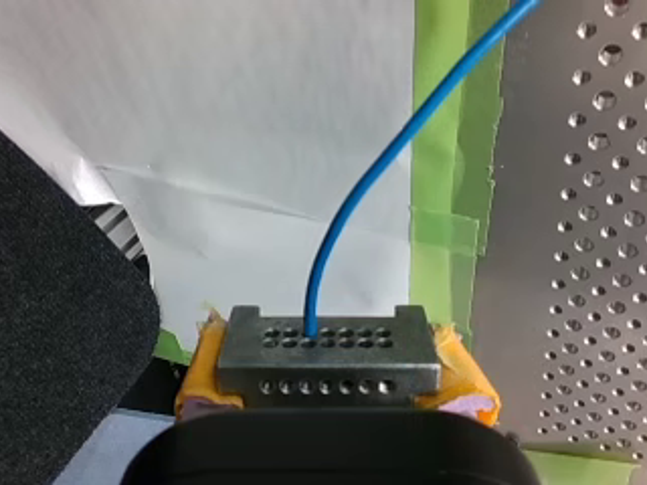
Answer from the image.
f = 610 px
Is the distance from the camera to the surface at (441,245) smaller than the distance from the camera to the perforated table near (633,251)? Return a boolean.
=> False
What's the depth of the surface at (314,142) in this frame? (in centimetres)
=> 35.3 cm.
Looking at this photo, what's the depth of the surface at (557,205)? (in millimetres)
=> 304 mm.
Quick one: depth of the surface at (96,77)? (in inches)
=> 16.3 in.
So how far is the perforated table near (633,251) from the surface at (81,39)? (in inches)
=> 13.7 in.
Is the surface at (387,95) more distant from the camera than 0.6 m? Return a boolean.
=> False
